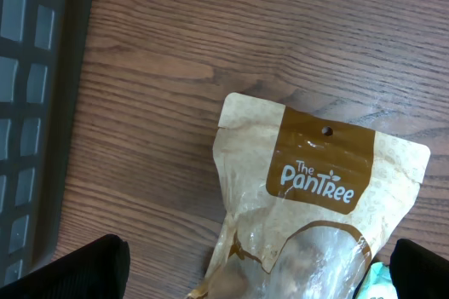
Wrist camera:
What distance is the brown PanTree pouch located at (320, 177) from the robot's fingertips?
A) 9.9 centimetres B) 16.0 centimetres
A
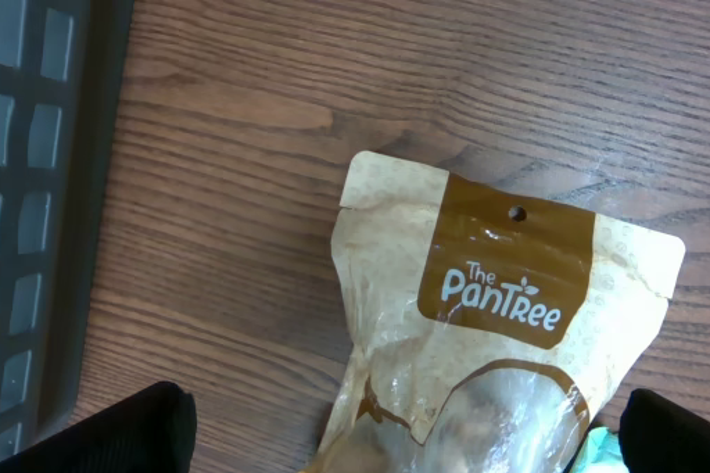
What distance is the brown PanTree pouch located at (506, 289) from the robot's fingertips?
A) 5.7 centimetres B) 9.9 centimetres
B
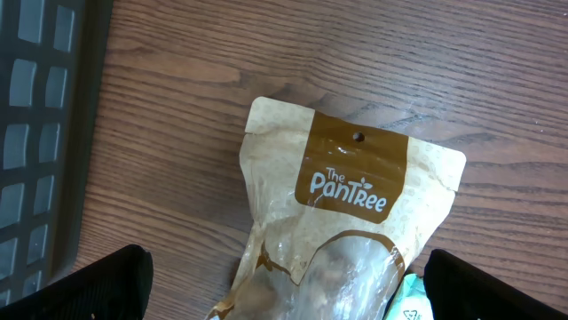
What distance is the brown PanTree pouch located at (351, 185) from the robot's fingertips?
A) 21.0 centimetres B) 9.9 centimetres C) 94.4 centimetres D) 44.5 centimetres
B
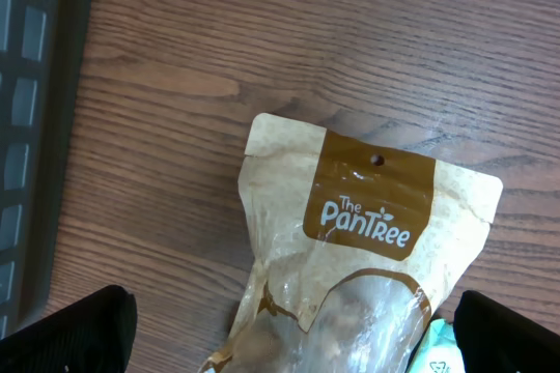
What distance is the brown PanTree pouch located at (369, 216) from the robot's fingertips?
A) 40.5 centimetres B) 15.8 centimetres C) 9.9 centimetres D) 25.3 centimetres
C
